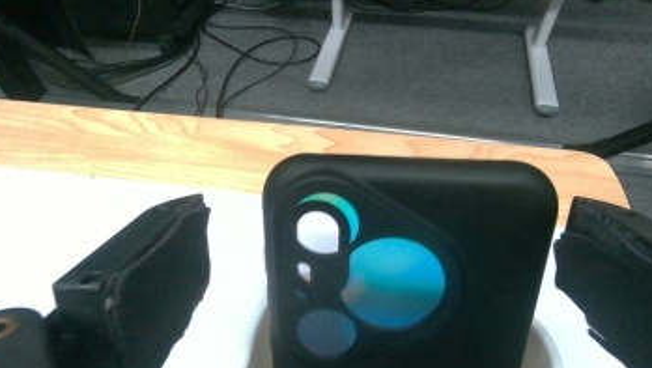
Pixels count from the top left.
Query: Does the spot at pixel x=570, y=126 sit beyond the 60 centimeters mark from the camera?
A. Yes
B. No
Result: A
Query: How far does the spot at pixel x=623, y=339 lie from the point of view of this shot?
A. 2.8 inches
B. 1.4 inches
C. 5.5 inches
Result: A
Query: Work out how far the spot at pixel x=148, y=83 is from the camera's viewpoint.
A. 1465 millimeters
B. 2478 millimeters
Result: A
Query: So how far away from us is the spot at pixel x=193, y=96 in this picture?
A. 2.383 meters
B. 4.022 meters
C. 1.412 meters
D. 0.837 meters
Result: C
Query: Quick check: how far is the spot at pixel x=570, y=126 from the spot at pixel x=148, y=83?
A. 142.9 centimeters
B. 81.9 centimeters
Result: A
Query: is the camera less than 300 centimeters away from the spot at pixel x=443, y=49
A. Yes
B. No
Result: A
